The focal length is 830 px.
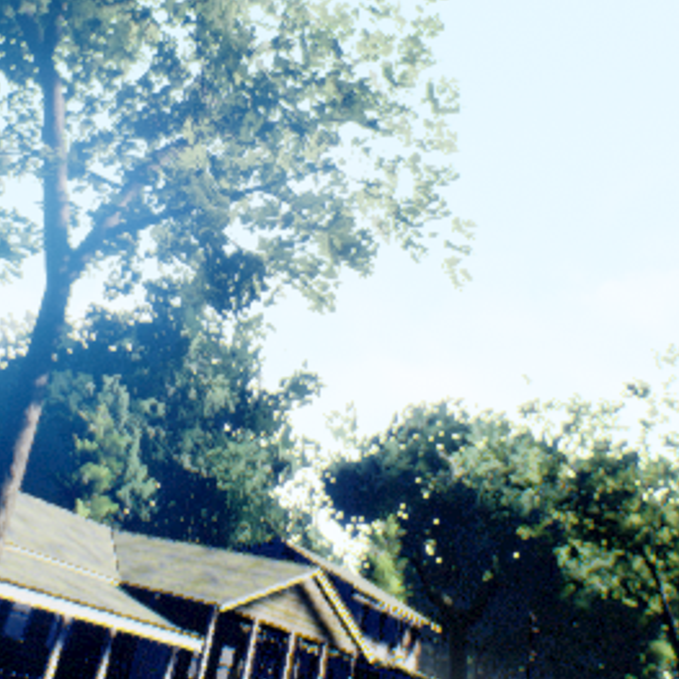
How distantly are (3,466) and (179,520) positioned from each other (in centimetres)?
5599

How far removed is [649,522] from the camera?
53.1 metres

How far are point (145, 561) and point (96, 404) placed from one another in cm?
3103

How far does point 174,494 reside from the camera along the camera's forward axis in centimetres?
6940

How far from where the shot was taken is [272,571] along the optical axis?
31.9 metres

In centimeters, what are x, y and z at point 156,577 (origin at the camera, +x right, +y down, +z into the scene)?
(-668, 811, 3028)

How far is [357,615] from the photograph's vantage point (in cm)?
5281

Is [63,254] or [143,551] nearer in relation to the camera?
[63,254]

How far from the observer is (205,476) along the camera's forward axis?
63.7 metres

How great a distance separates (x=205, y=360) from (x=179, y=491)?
10.6 metres

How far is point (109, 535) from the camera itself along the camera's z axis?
36.1m

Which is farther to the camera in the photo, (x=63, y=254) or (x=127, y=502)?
(x=127, y=502)

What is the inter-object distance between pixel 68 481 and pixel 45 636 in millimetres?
27446

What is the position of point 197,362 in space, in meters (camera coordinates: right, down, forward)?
(-12.08, 1.62, 68.48)

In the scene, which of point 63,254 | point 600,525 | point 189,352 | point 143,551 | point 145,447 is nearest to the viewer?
point 63,254

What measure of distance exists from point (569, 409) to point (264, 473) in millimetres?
22347

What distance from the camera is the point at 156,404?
226ft

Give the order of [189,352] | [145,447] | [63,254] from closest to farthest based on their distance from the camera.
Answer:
[63,254], [145,447], [189,352]

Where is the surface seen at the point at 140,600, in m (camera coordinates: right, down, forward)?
(-6.94, 8.57, 29.13)

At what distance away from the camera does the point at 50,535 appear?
2940 cm

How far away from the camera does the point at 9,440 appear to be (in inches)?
535

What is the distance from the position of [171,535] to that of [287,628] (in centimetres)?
3656
